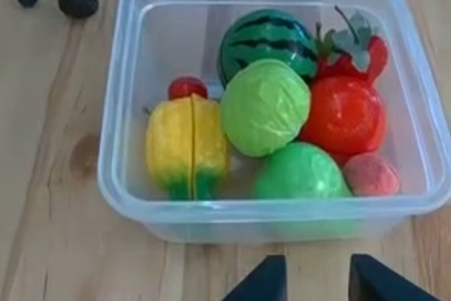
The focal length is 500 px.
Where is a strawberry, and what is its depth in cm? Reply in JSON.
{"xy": [352, 49], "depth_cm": 30.3}
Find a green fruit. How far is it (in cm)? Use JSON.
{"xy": [266, 94], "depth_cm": 25.6}
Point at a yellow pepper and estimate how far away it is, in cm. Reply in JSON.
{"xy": [184, 135], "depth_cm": 26.9}
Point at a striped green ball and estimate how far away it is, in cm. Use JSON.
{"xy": [266, 34], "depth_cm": 29.4}
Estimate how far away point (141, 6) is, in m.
0.30
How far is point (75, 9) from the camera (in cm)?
36.6
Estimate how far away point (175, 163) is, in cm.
26.5
